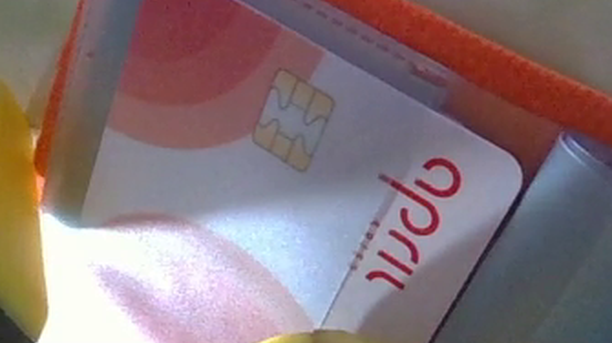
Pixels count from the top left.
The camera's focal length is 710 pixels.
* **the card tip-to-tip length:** 2in
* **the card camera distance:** 4in
